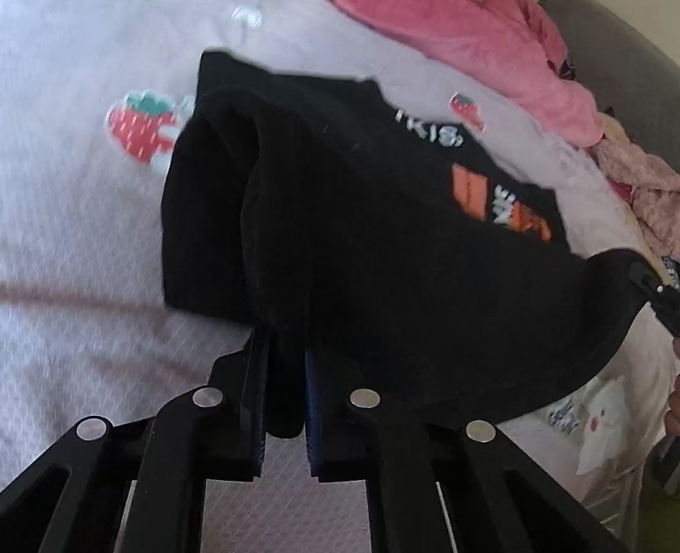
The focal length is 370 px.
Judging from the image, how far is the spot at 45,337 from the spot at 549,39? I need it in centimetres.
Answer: 155.0 cm
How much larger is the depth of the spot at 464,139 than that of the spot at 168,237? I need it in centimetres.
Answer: 23.4 cm
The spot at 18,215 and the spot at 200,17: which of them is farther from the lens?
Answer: The spot at 200,17
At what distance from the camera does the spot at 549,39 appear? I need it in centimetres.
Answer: 101.3 cm
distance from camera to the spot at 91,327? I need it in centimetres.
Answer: 12.6 cm
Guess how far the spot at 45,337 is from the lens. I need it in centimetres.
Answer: 11.2 cm
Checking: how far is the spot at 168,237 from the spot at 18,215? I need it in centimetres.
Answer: 8.1 cm
